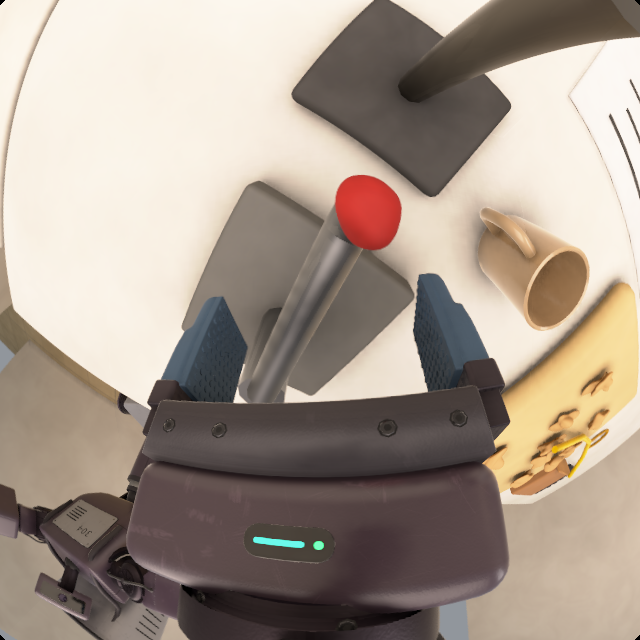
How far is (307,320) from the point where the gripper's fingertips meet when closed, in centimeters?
0.9

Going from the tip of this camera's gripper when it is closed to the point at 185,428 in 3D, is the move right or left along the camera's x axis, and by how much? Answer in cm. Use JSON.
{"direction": "left", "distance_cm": 3.9}

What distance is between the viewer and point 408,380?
0.35 m

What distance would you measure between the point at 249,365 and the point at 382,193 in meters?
0.15

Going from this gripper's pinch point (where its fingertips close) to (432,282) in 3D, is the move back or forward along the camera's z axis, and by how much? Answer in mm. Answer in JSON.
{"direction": "back", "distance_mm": 26}

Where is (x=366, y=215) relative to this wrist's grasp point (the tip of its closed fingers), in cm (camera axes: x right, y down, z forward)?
(1.4, -3.2, -4.8)

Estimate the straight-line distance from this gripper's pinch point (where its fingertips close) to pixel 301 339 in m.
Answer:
0.02

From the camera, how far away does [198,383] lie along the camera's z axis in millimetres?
96

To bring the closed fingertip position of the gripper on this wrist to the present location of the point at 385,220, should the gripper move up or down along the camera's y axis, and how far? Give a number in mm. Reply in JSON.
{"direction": "up", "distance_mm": 31}

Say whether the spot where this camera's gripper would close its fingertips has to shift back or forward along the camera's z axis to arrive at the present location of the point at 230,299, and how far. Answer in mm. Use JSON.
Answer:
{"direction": "forward", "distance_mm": 117}

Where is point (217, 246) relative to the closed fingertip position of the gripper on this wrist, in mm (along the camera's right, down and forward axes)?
(-91, -62, 87)

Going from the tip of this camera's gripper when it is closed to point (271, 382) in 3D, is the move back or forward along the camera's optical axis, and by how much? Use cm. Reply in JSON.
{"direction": "forward", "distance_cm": 3.3}

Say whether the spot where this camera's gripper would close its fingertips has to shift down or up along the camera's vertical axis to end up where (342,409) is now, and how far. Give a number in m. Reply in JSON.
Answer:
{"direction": "down", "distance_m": 0.025}

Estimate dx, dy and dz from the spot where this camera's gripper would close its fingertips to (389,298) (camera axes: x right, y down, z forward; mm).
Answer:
(62, -17, 110)

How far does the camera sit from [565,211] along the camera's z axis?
200mm

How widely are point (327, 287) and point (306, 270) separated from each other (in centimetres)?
1.3

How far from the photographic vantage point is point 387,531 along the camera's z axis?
1.60 inches

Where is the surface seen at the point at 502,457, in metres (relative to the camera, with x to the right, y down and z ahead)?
(0.378, 0.285, 0.420)

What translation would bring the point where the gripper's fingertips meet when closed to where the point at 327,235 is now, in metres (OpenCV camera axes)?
(0.002, -0.034, -0.018)

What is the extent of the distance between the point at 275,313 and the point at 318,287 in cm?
12.6
